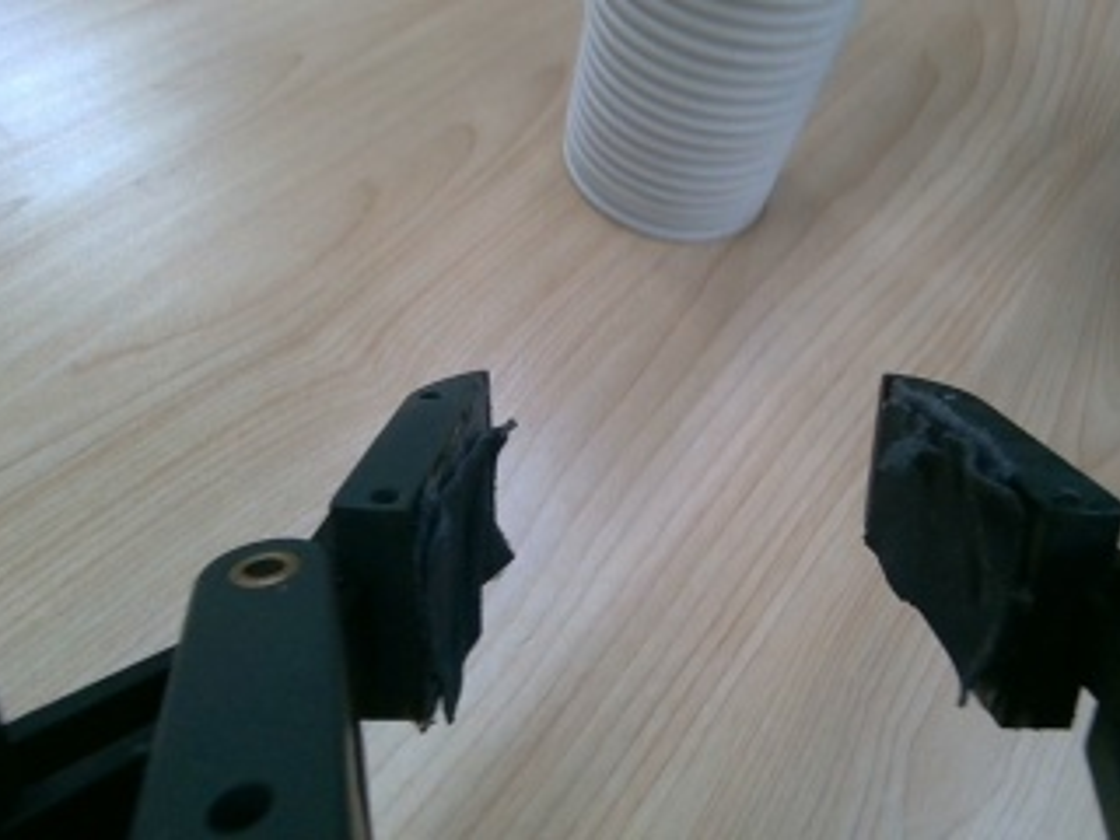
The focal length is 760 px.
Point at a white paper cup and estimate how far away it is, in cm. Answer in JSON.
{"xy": [698, 78], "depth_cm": 19.7}
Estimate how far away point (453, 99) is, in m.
0.262
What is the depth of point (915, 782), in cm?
17.3
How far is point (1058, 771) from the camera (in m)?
0.179
